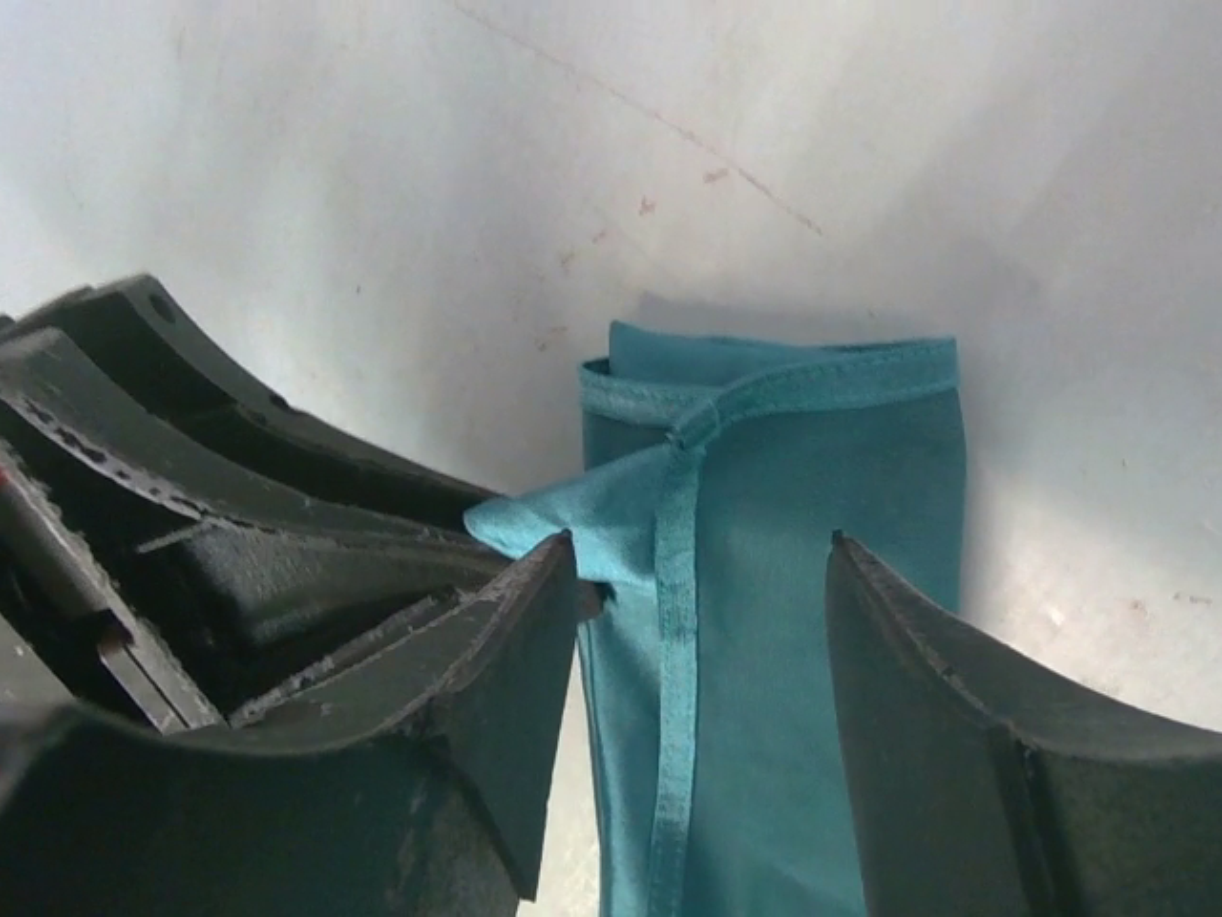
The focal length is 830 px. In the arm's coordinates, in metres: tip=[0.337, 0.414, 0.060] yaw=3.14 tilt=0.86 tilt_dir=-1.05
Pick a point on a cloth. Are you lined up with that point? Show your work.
Cloth: pixel (758, 444)
Going straight down, the gripper lands at: (772, 516)
Error right in the image ≈ -0.003 m
Error up in the image ≈ 0.015 m
Image right, in the arm's axes = (cos(yaw), sin(yaw)) = (cos(3.14), sin(3.14)) = (-1.000, 0.002)
Image up, in the arm's axes = (-sin(yaw), cos(yaw)) = (-0.002, -1.000)
Move = error right × image right + error up × image up = -0.003 × (-1.000, 0.002) + 0.015 × (-0.002, -1.000) = (0.003, -0.015) m
New position = tip + move = (0.337, 0.414) + (0.003, -0.015) = (0.340, 0.399) m
Distance to move = √(0.003² + (-0.015)²) = 0.015 m
Lined up (within 0.02 m)? 0.015 < 0.02, so yes
